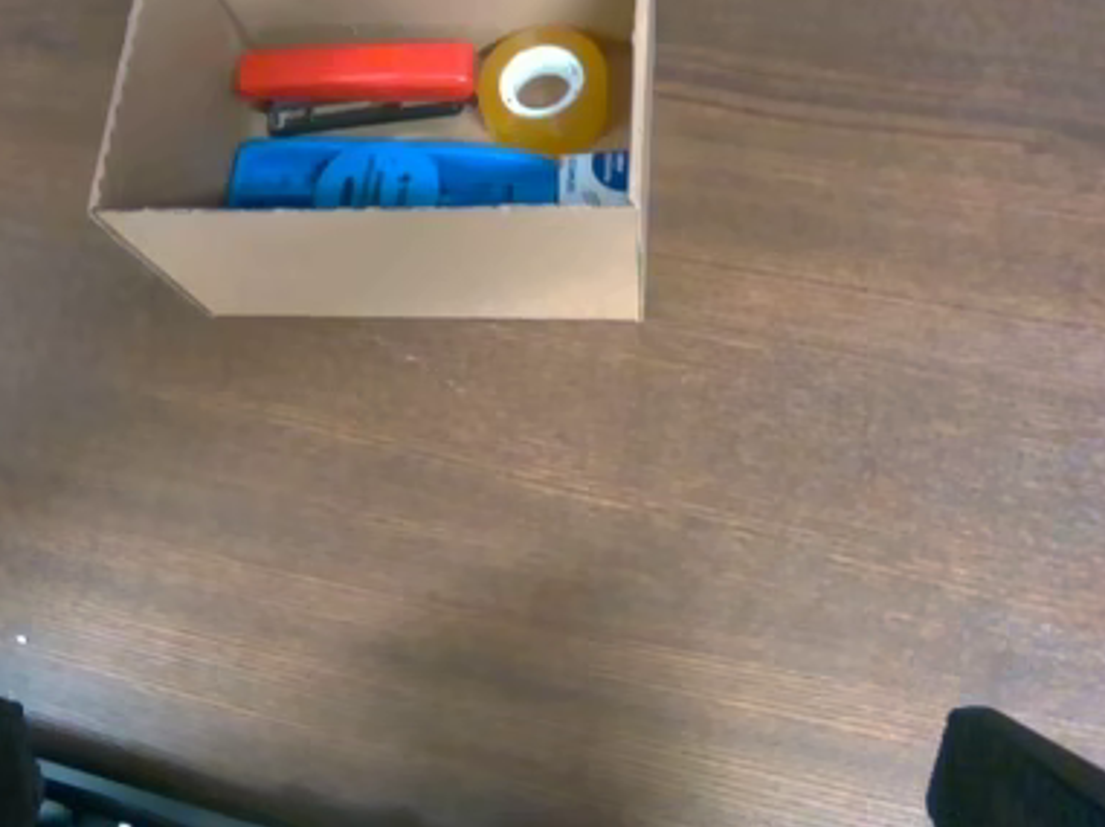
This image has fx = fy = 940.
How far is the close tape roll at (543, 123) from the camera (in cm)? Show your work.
Actual size ≈ 5.5 cm
Opposite edges: (479, 91), (607, 91)
Size in the image = 607 - 479 = 128 px
Depth = focal length × actual size / size in the image = 940 × 5.5 / 128 = 40.4 cm
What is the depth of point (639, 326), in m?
0.390
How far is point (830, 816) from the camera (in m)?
0.330
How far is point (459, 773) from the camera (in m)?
0.355
